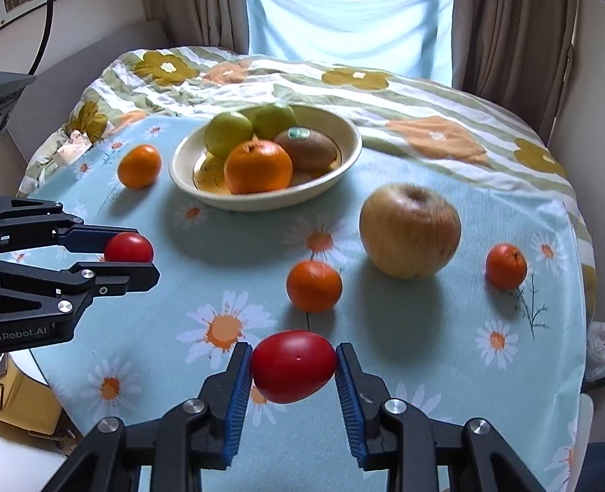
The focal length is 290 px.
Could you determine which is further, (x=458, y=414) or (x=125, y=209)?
(x=125, y=209)

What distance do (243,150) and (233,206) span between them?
4.8cm

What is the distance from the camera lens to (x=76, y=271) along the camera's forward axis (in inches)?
4.38

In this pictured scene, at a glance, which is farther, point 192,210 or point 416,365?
point 192,210

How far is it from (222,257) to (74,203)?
0.28 meters

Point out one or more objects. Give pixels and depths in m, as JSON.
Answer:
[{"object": "orange", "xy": [140, 166], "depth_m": 0.278}, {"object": "mandarin", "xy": [314, 286], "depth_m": 0.174}, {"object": "cream bowl", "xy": [349, 157], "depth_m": 0.260}, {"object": "oval red tomato", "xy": [293, 366], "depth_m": 0.095}, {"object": "large yellow apple", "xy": [410, 230], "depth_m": 0.166}]

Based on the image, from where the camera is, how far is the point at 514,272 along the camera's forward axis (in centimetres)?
18.0

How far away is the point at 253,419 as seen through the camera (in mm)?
148

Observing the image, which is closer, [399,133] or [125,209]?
[125,209]

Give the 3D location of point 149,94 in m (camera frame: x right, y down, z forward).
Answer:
(-0.621, -0.657, 0.965)

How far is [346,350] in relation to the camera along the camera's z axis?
10.4 cm

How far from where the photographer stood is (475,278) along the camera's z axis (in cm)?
20.5

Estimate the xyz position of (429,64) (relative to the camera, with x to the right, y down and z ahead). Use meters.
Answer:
(0.648, -0.950, 1.162)

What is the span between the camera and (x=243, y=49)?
139.3 cm

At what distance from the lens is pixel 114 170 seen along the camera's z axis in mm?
347

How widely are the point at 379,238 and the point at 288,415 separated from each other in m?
0.12

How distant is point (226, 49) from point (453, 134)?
1.32m

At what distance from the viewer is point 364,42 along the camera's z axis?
119.8 cm
